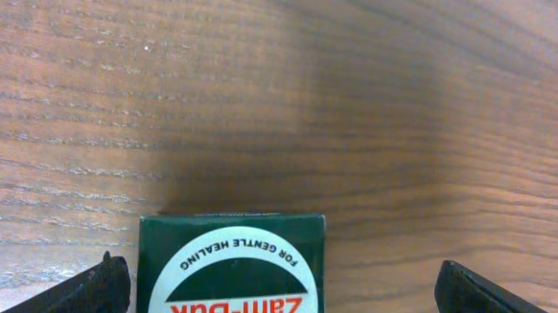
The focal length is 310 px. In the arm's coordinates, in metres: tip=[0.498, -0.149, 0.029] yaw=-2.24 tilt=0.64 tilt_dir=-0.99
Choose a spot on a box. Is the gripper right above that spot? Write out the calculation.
Box: at (230, 266)
Where the gripper would land: (278, 282)
Offset right in the image ≈ -0.016 m
Offset up in the image ≈ 0.005 m
Image right, in the arm's axes = (cos(yaw), sin(yaw)) = (cos(-2.24), sin(-2.24)) = (-0.620, -0.784)
Image up, in the arm's axes = (-sin(yaw), cos(yaw)) = (0.784, -0.620)
Move = offset right × image right + offset up × image up = -0.016 × (-0.620, -0.784) + 0.005 × (0.784, -0.620) = (0.014, 0.009) m
Goal = tip + move = (0.498, -0.149) + (0.014, 0.009) = (0.512, -0.140) m
Distance to move = √(0.014² + 0.009²) = 0.017 m
Lined up (within 0.02 m)? 0.017 < 0.02, so yes
